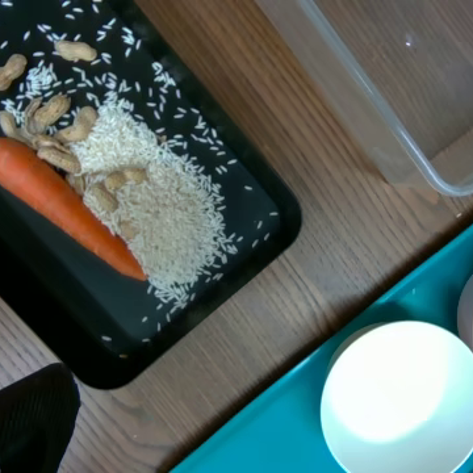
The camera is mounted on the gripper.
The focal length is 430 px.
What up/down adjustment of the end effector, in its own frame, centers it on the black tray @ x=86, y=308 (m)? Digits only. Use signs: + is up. -0.111
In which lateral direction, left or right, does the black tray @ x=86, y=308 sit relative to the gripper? left
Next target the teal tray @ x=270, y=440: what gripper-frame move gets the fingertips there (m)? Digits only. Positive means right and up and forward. (-0.009, -0.215, 0.156)
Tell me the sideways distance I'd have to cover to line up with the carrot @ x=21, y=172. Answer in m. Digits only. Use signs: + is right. -0.170
